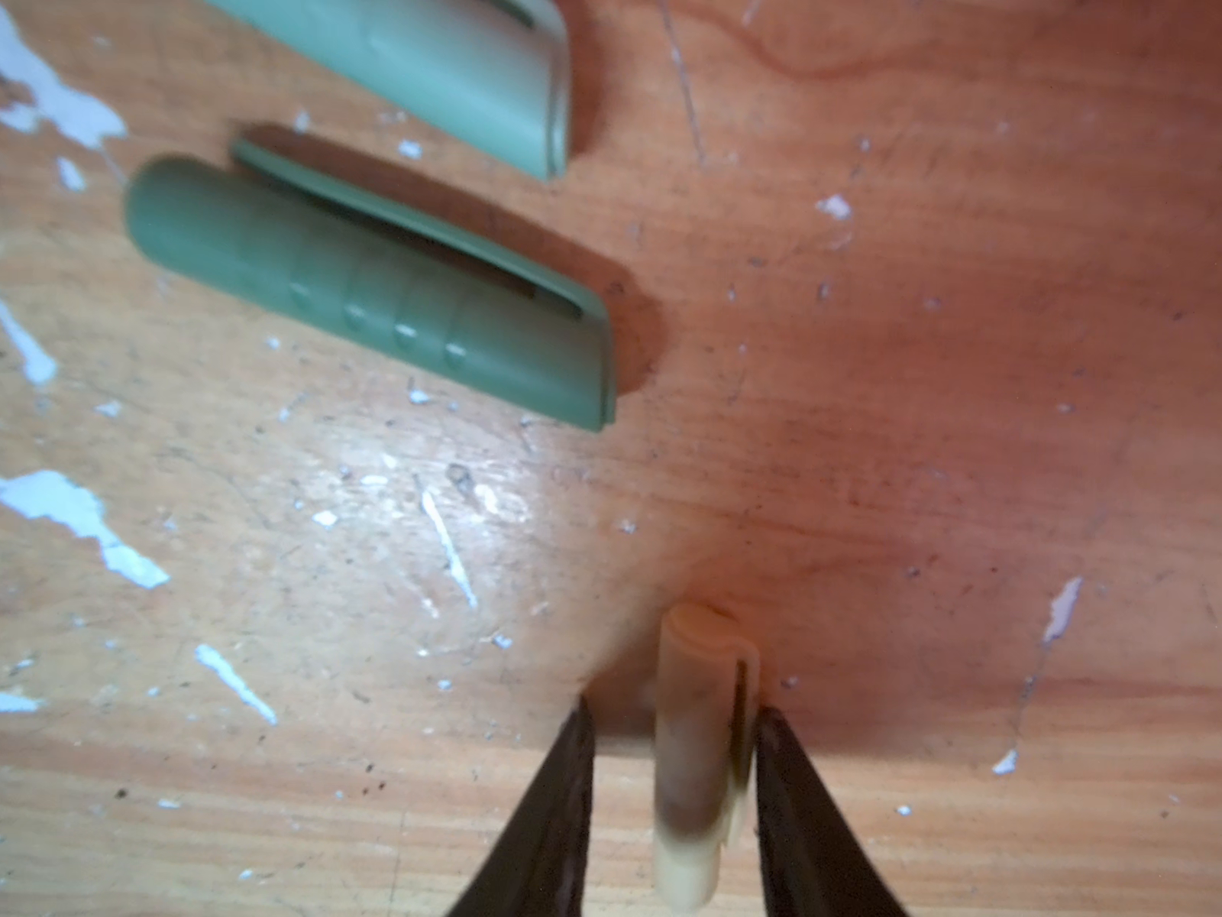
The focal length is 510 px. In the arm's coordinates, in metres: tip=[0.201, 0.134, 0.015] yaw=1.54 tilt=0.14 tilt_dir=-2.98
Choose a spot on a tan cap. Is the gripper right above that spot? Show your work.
Tan cap: pixel (696, 755)
Going straight down, the gripper lands at: (669, 737)
Offset right in the picture: about 0.005 m
Offset up in the picture: about 0.003 m
Picture right, in the arm's axes = (cos(yaw), sin(yaw)) = (cos(1.54), sin(1.54)) = (0.031, 1.000)
Picture up, in the arm's axes = (-sin(yaw), cos(yaw)) = (-1.000, 0.031)
Move = offset right * picture right + offset up * picture up = 0.005 * (0.031, 1.000) + 0.003 * (-1.000, 0.031) = (-0.003, 0.005) m
Goal = tip + move = (0.201, 0.134) + (-0.003, 0.005) = (0.198, 0.139) m
Length of the move = sqrt((-0.003)^2 + 0.005^2) = 0.006 m
Lined up (within 0.02 m)? 0.006 < 0.02, so yes
